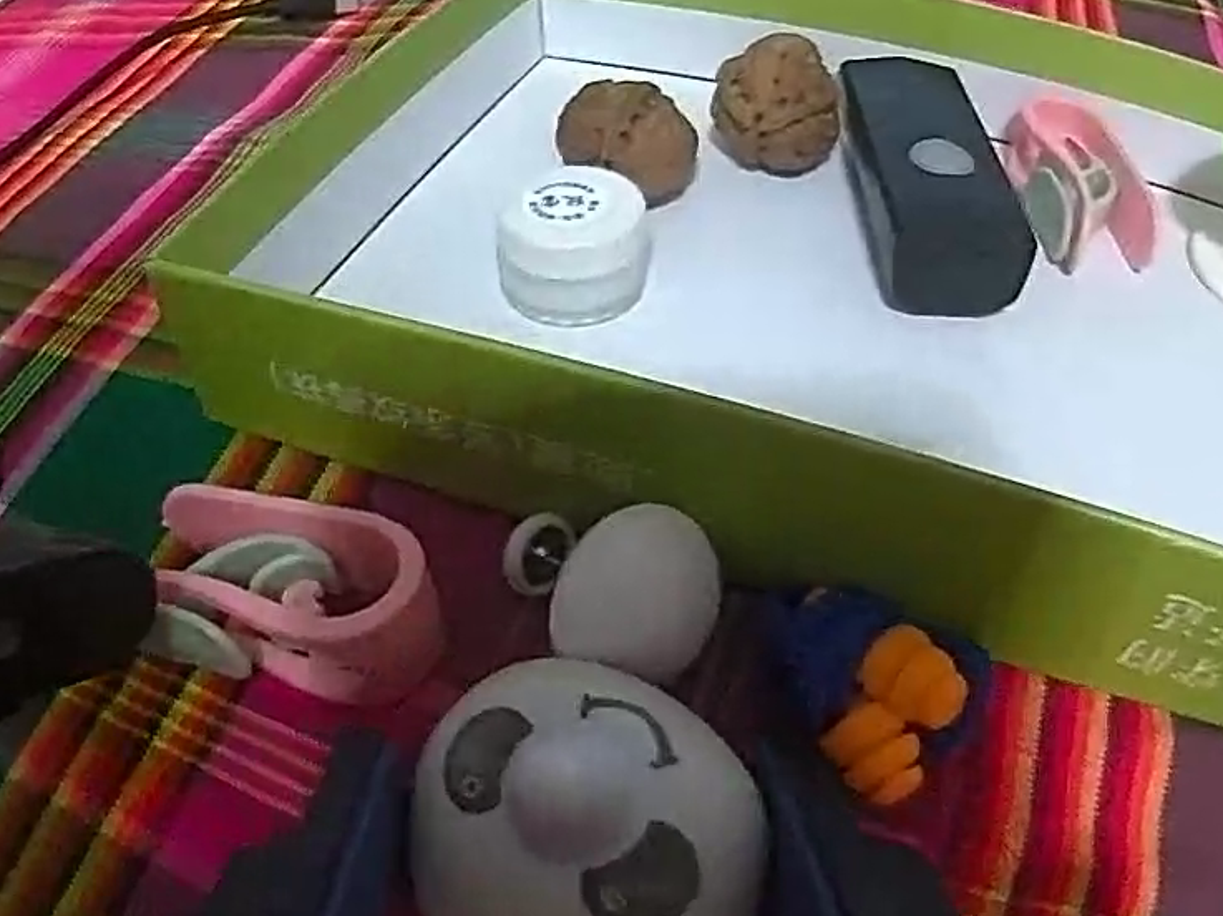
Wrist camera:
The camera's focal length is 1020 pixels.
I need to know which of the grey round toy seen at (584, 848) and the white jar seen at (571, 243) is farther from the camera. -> That would be the white jar.
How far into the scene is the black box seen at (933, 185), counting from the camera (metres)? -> The black box seen at (933, 185) sits about 0.169 metres away.
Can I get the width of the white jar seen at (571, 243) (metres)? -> Close to 0.026 metres.
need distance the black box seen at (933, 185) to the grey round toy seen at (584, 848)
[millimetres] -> It comes to 131 millimetres.
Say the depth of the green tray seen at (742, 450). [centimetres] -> 12.1 centimetres from the camera.
